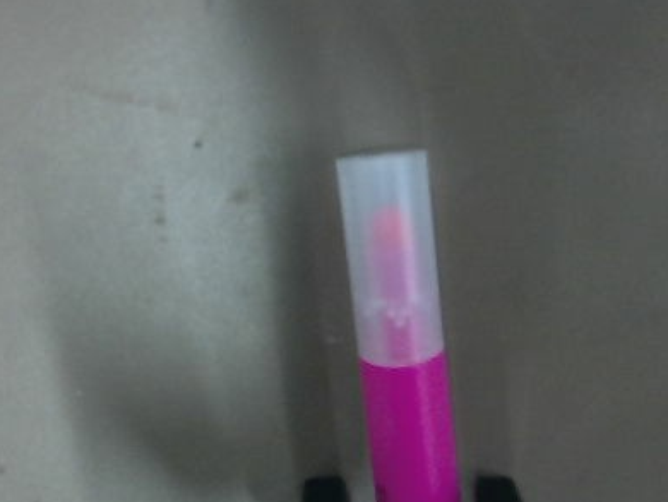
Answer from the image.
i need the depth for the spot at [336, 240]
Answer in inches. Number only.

5.7

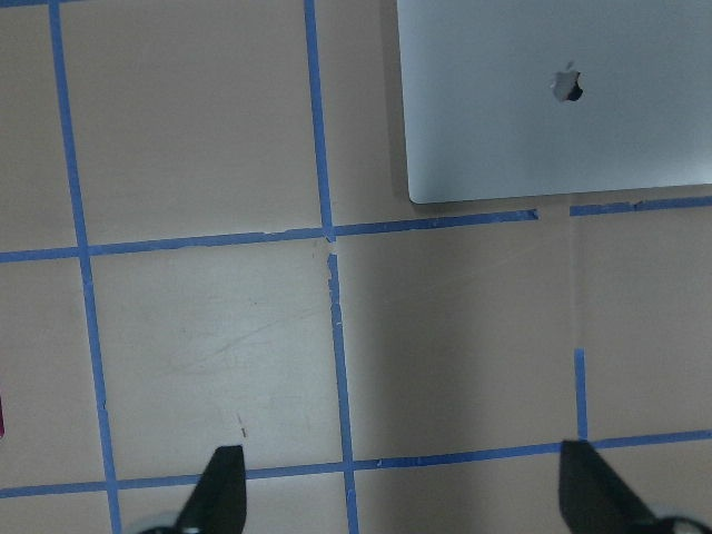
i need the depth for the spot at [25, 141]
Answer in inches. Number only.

19.4

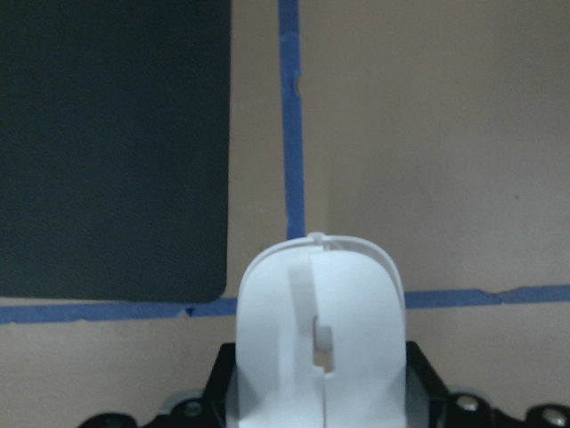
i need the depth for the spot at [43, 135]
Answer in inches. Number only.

8.0

